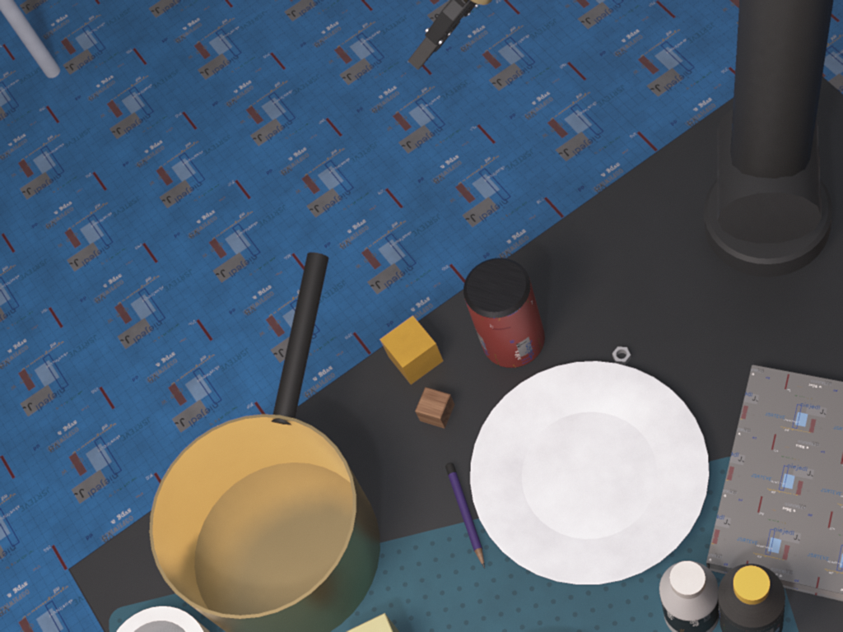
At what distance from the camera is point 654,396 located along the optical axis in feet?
4.756

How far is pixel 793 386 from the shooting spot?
4.651ft

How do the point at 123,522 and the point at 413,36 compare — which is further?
the point at 413,36

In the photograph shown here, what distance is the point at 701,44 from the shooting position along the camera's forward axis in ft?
7.953

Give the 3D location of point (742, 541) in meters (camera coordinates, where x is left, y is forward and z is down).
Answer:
(-0.297, 1.358, 0.209)

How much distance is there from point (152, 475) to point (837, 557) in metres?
1.217

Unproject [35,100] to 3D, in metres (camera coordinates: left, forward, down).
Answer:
(0.697, 2.651, -0.389)

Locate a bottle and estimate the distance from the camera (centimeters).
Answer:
(690, 597), 126.8 centimeters

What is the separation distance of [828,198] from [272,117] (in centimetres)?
125.6

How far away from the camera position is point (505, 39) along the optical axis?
2508mm

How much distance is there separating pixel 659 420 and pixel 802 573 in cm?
20.3

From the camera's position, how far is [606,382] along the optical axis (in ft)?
4.817

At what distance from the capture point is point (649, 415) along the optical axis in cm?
144.6

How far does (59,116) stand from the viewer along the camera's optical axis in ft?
8.607

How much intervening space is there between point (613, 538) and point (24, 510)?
118.6 cm

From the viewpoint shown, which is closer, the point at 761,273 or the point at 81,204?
the point at 761,273

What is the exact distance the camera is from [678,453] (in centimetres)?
142.1

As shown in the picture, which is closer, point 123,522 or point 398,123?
point 123,522
